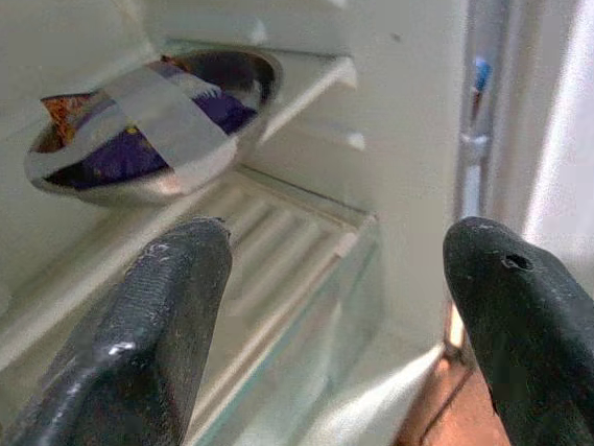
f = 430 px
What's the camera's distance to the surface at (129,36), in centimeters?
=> 44.8 centimeters
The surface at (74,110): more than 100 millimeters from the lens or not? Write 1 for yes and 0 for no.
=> 1
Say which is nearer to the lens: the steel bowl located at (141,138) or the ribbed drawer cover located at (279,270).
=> The steel bowl
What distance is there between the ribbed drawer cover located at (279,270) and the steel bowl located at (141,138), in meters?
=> 0.200 meters
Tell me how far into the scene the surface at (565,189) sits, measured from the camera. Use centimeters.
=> 29.0 centimeters
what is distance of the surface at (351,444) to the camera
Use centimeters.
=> 50.5 centimeters
